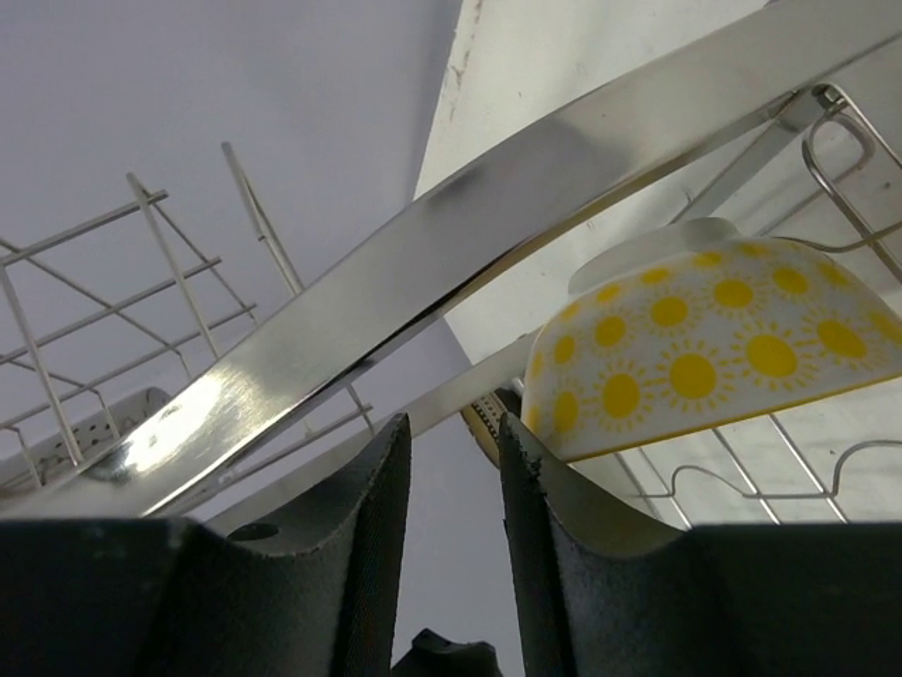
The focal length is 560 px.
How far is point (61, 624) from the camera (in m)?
0.03
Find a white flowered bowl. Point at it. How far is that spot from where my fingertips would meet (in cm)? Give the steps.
Where the fingertips would meet: pixel (457, 414), depth ≈ 14.9 cm
White flowered bowl: pixel (727, 330), depth ≈ 11.8 cm
Ahead = object depth − fingertip depth = 11.8 − 14.9 = -3.1 cm
Right of the fingertips ≈ 5.8 cm
Down from the fingertips ≈ -2.1 cm
Distance = √(ahead² + right² + down²) = √((-3.1)² + 5.8² + (-2.1)²) = 6.9 cm
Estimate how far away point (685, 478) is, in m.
0.40
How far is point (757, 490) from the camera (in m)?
0.32
